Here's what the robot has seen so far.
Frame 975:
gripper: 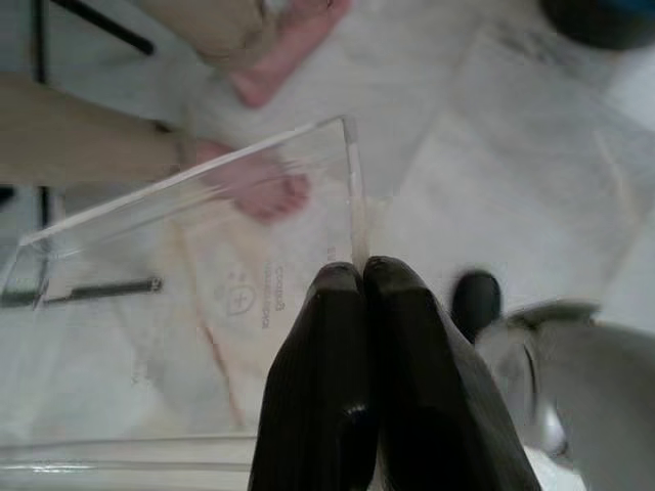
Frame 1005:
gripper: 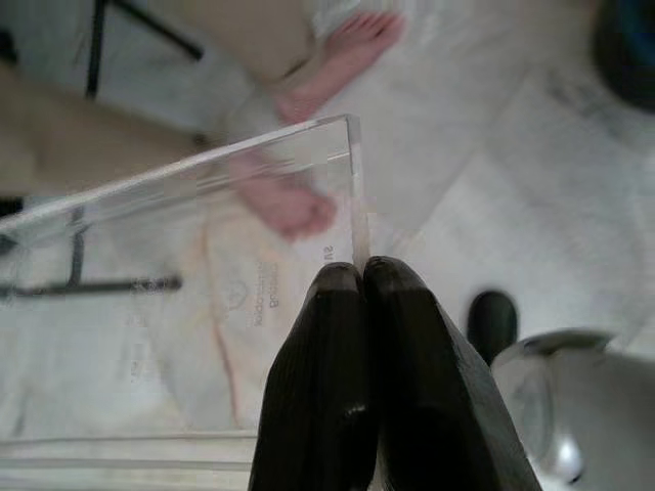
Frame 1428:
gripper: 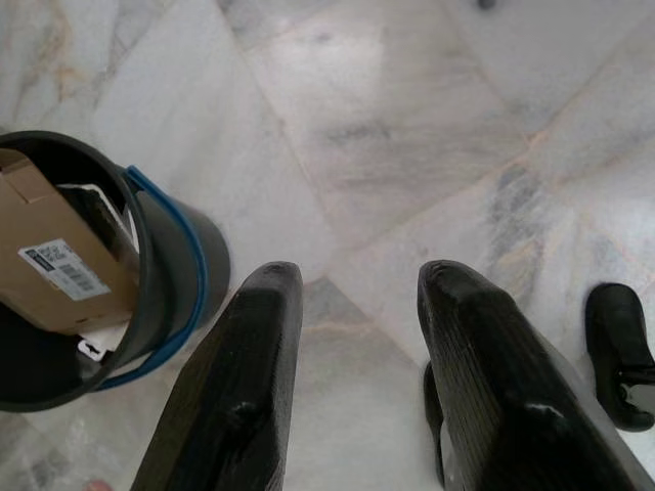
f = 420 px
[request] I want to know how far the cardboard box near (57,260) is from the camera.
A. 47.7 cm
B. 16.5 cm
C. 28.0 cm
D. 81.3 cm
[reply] A
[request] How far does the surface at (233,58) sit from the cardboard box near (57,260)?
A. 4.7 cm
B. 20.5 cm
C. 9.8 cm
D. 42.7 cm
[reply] D
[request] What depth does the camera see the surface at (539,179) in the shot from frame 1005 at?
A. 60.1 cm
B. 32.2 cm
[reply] A
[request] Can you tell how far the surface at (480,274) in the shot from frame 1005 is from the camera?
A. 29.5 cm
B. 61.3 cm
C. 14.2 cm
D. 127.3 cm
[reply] B
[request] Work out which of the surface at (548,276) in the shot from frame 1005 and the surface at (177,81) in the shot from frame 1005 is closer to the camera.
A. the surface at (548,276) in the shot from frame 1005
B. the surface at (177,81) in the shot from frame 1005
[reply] A
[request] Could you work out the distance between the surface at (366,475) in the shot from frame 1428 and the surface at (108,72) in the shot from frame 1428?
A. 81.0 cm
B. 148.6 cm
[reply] A
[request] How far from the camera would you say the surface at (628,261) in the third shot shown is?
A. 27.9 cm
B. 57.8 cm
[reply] B
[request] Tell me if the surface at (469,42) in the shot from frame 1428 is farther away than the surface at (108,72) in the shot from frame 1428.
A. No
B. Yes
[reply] A
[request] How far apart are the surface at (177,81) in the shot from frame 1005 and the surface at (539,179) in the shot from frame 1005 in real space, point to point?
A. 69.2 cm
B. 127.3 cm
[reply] A
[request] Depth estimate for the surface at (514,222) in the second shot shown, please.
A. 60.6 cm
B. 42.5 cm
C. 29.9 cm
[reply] A
